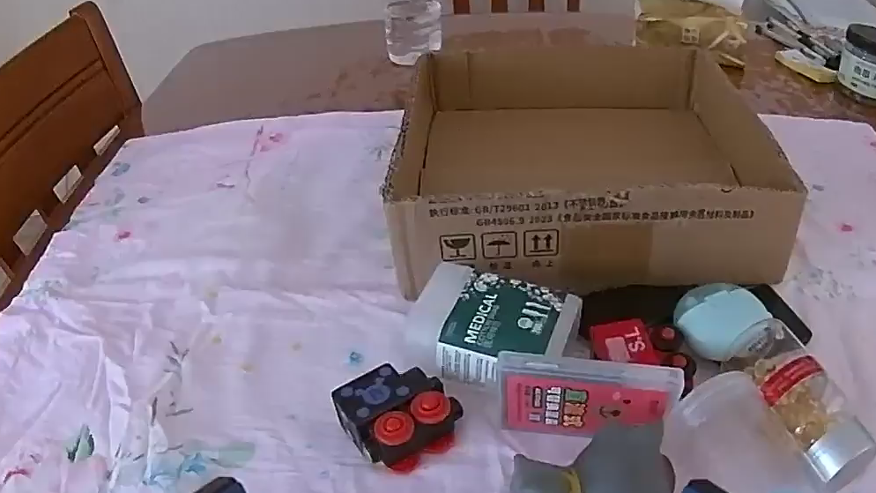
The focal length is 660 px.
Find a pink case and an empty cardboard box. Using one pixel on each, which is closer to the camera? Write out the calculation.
Pink case: pixel (582, 394), depth ≈ 30.3 cm
Empty cardboard box: pixel (595, 196), depth ≈ 35.1 cm
Compare the depths: 30.3 < 35.1
Answer: pink case
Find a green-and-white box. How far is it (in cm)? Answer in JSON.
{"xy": [493, 324], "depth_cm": 33.4}
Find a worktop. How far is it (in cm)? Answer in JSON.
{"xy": [260, 77], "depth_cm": 69.4}
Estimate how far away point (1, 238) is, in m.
0.525
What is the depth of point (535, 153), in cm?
50.8
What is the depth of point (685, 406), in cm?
29.1
